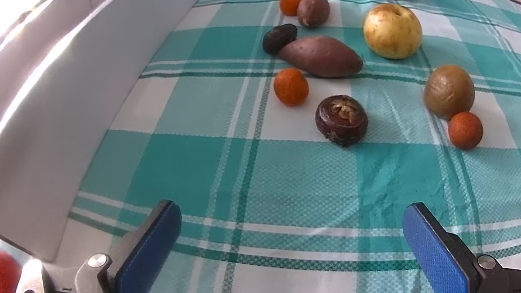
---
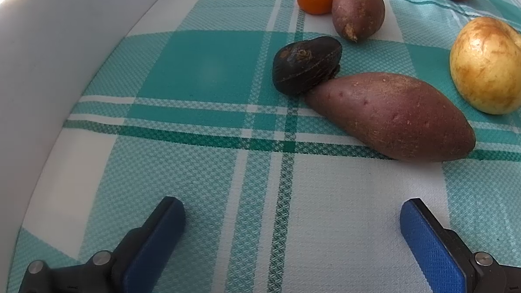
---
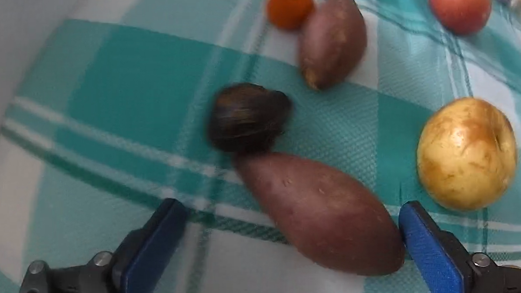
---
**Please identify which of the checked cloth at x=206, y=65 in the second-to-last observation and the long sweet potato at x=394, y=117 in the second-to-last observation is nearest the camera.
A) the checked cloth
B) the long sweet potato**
B)

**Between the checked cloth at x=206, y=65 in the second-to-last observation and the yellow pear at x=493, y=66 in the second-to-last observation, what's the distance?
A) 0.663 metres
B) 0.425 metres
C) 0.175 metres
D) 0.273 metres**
C)

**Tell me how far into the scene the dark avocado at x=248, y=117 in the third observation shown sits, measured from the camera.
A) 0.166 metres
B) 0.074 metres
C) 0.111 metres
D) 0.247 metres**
C)

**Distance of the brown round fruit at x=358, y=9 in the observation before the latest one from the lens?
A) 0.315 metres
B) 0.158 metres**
B)

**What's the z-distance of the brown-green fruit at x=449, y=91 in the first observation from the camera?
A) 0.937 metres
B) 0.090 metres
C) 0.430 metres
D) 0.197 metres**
D)

